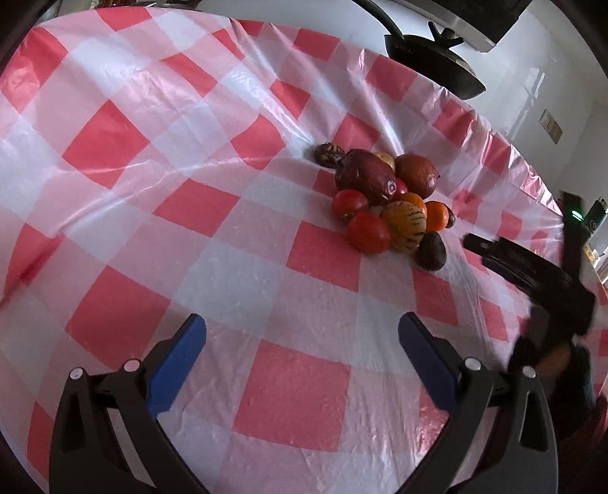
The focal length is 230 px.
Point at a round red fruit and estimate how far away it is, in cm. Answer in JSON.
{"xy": [368, 232], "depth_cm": 18.3}
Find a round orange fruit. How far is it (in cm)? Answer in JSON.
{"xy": [437, 213], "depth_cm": 24.6}
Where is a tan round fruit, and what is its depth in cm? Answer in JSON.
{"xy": [406, 222], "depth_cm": 19.1}
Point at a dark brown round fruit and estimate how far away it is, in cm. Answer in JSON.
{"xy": [417, 170], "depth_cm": 26.0}
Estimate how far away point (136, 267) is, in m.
0.123
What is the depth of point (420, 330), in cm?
8.8
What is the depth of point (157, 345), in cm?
7.5
